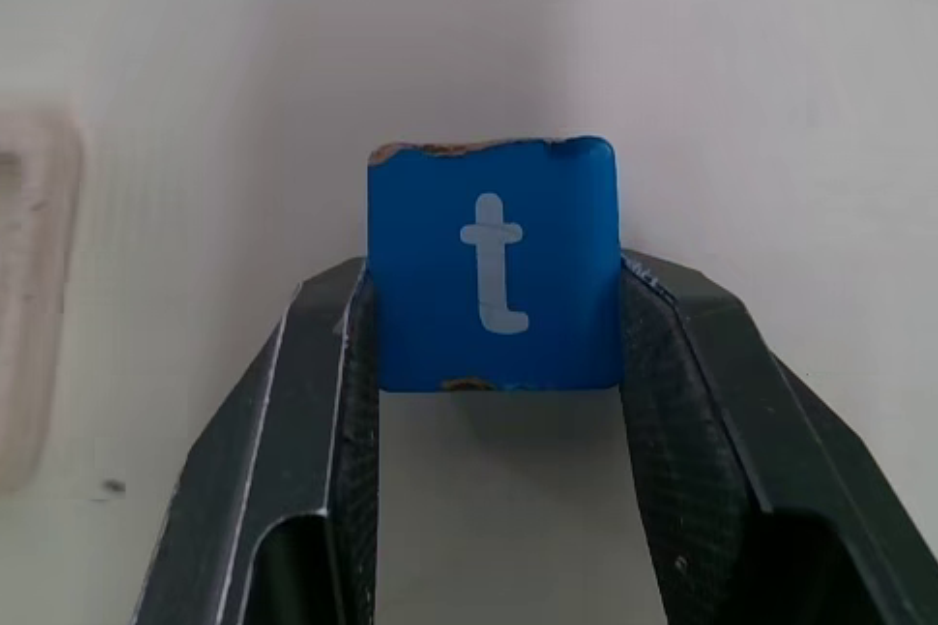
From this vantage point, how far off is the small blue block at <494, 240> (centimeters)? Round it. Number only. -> 9
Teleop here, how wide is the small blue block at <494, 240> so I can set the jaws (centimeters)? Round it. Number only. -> 3
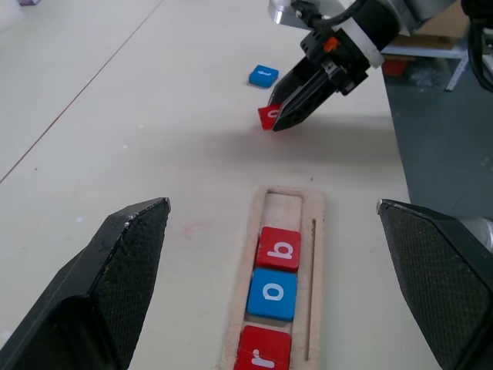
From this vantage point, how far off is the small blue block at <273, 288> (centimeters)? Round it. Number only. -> 21
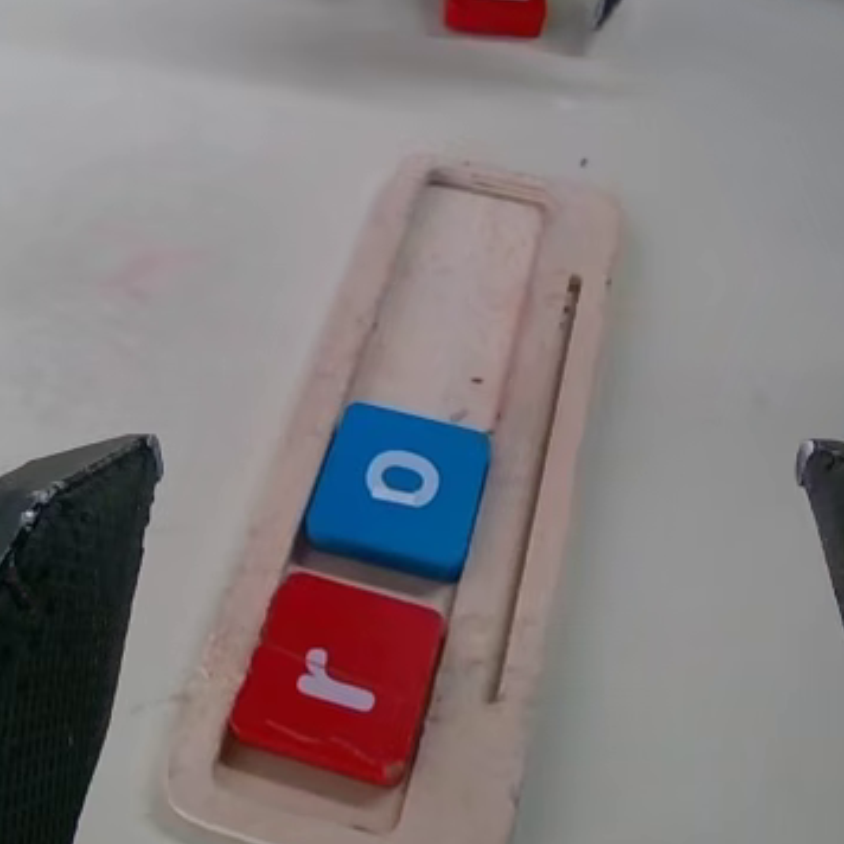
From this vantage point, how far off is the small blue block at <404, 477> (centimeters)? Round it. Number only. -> 18
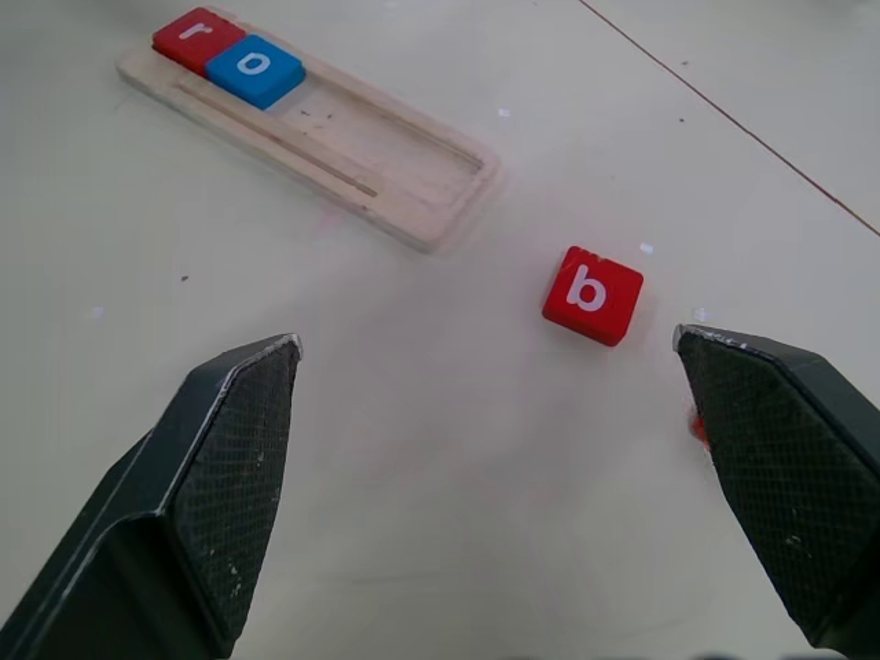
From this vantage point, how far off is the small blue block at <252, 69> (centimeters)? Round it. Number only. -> 24
